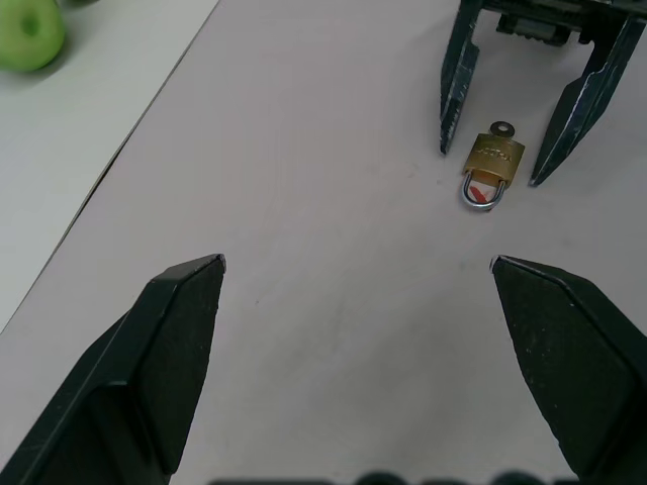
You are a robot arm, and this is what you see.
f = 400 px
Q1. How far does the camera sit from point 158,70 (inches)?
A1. ~10 in

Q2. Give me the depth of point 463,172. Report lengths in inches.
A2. ~8 in

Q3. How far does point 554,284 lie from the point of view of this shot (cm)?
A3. ~8 cm

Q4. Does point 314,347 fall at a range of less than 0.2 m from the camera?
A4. yes

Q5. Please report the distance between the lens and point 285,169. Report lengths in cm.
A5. ~21 cm

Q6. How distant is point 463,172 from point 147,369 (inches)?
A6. ~7 in

